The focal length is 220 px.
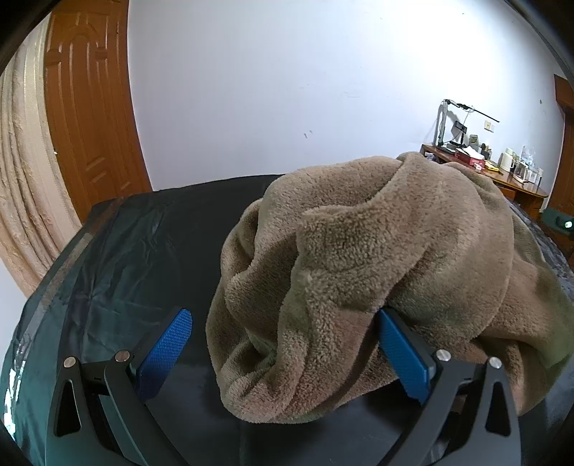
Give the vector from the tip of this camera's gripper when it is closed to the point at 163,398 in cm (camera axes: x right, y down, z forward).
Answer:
(-9.8, 9.1, 0.5)

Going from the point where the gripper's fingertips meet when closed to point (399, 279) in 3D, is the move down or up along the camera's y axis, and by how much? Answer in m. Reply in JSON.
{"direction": "up", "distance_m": 0.020}

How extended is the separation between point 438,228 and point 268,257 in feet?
0.273

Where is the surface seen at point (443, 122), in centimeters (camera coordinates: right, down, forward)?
(116.6, -90.4, 110.2)

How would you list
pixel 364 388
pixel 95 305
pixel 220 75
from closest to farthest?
pixel 364 388, pixel 95 305, pixel 220 75

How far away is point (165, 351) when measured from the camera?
0.079m

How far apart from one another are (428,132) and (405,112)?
0.854 ft

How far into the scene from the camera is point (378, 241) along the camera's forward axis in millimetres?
79

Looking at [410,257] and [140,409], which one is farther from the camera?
[410,257]

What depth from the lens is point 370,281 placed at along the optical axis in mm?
83

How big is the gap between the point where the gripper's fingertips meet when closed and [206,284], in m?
0.132

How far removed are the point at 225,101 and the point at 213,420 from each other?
131.3 cm

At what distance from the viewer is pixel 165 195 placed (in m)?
0.406

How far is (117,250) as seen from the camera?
0.285m

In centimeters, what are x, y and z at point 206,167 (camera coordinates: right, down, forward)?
(-46.0, -48.8, 125.5)

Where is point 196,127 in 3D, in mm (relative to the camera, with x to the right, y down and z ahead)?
(-490, -689, 1081)

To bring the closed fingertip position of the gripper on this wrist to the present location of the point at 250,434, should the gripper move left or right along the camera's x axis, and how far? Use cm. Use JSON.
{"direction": "left", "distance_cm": 2.2}

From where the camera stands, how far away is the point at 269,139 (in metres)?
1.199

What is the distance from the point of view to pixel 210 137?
1.140m

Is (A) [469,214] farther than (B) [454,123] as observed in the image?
No

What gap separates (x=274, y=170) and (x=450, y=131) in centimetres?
138.6

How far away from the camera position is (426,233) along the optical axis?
8.1 cm

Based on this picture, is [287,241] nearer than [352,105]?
Yes

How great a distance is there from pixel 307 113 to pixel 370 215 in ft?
4.216

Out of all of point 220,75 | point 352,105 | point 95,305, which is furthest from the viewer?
point 352,105

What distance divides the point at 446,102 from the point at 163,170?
2002 millimetres

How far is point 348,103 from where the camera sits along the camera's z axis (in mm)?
1079
